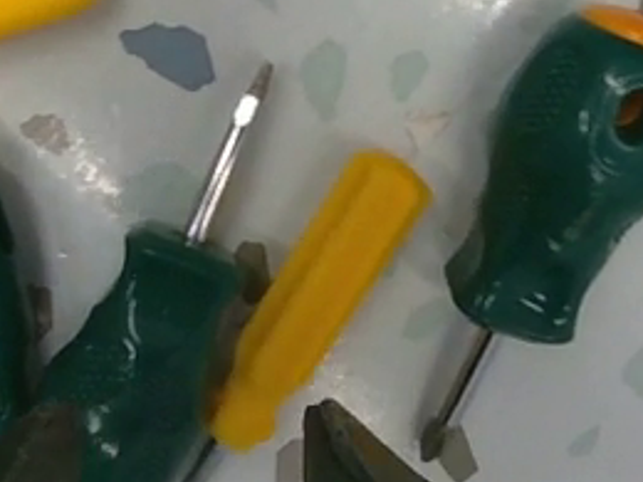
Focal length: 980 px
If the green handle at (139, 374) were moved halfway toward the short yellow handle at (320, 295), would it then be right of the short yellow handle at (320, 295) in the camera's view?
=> no
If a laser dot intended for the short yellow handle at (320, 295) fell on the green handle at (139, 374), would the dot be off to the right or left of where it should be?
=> left
